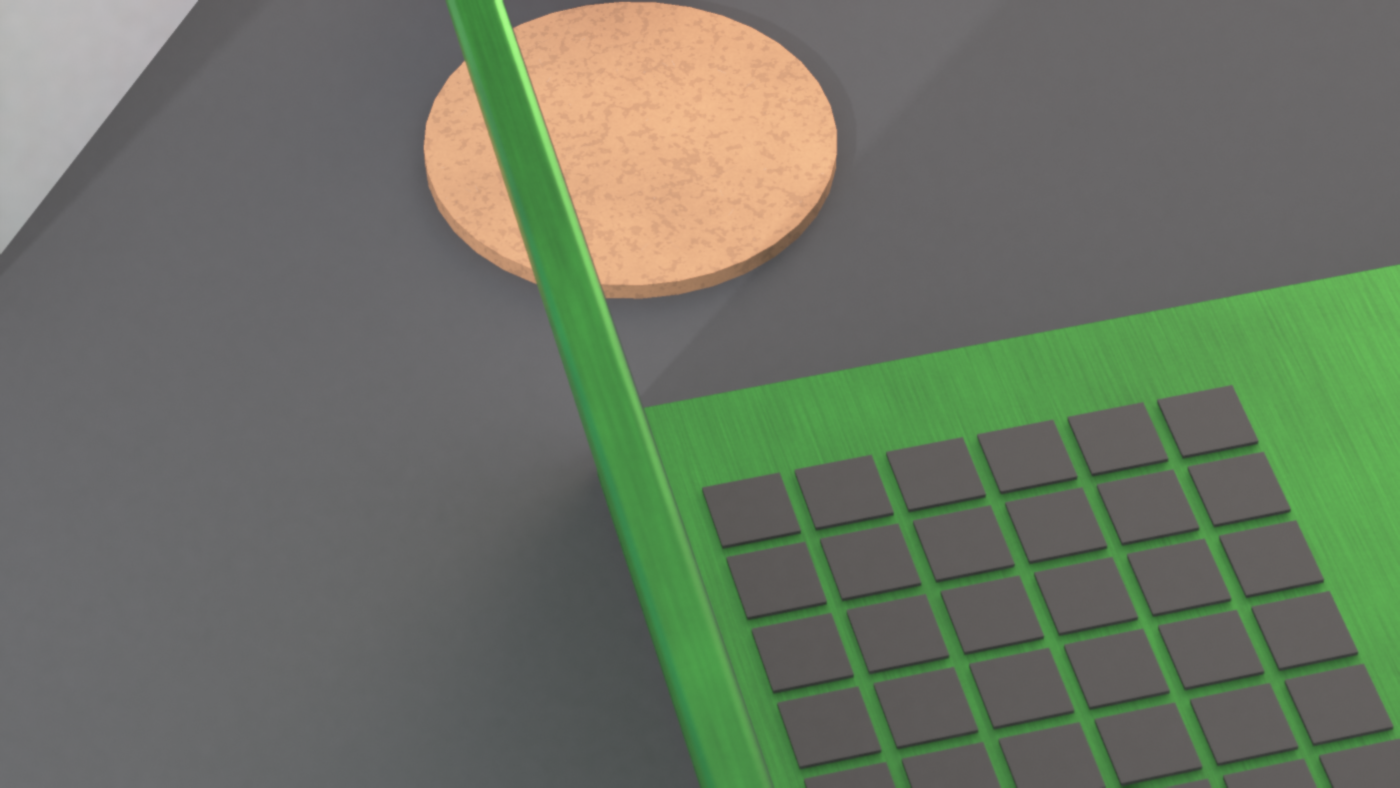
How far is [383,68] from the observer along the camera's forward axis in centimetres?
97.8

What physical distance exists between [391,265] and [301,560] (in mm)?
84

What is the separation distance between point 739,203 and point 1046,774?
0.566 ft

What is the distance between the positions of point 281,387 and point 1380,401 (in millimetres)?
225

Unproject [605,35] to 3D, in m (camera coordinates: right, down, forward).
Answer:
(-0.021, -0.080, 0.980)

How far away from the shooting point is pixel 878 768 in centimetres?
82.5

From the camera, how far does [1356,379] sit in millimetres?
895

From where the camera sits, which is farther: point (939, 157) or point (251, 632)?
point (939, 157)

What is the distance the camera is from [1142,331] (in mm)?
905

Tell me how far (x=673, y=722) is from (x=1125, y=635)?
0.089m

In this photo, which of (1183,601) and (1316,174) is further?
(1316,174)

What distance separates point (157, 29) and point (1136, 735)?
0.290 metres

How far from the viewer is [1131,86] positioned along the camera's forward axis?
3.194 ft

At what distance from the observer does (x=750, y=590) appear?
855 millimetres

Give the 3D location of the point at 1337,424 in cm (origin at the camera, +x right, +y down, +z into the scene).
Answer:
(12.8, 0.6, 88.7)

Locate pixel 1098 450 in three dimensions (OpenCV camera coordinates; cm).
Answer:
(8.0, 1.1, 88.1)

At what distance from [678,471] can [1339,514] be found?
0.131 m

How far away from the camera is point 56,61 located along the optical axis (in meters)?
0.936

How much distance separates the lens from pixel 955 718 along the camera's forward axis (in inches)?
32.80

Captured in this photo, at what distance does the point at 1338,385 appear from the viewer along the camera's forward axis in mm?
894
